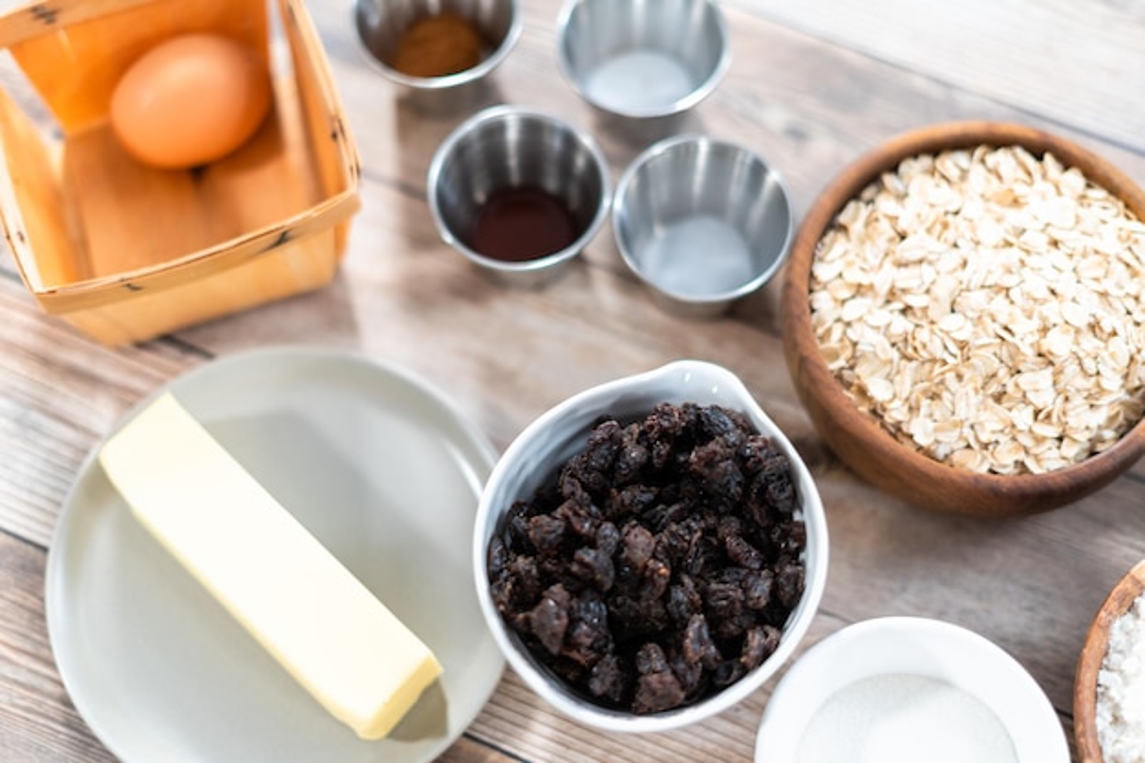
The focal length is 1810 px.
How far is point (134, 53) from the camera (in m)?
0.595
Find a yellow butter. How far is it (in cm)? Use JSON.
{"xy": [267, 569], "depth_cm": 54.0}
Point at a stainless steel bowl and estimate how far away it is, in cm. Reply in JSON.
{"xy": [701, 224], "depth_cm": 62.6}
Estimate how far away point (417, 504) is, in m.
0.579
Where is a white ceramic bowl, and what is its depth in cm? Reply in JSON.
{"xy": [569, 441], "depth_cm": 52.4}
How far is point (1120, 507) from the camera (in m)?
0.586
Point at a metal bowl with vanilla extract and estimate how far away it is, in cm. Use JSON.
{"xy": [518, 193], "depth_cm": 62.8}
